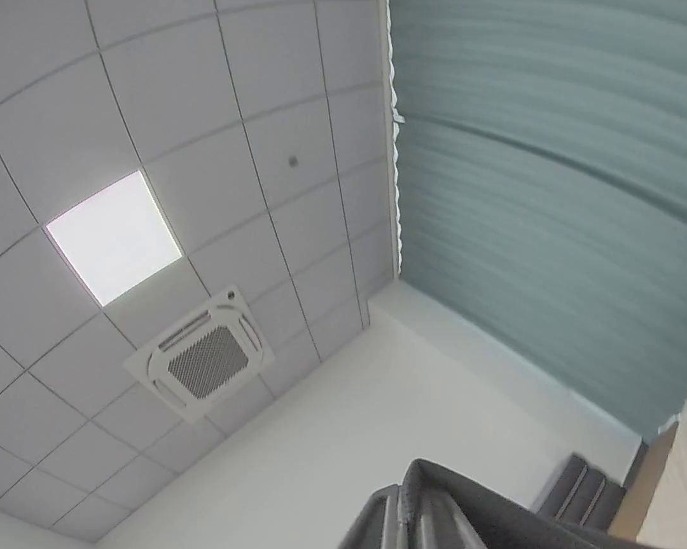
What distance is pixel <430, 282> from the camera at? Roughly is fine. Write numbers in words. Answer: ten feet
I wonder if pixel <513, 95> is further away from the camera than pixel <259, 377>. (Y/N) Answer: N
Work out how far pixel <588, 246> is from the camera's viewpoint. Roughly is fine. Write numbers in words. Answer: five feet
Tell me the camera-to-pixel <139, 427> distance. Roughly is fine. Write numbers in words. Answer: seven feet
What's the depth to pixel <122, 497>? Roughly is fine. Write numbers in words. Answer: seven feet
